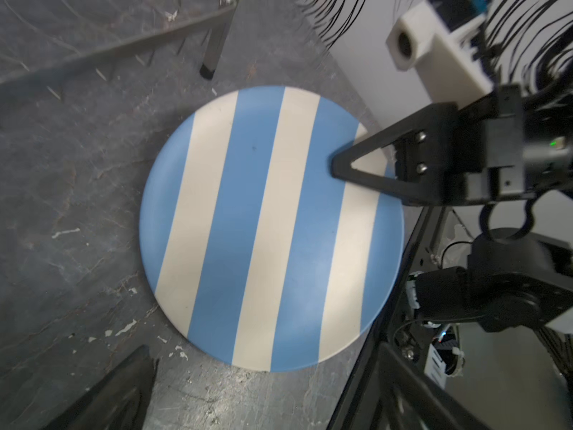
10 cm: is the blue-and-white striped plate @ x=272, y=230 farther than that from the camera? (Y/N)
Y.
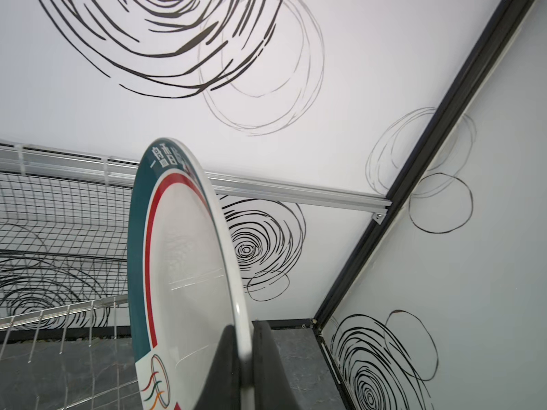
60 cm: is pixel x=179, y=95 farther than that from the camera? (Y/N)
N.
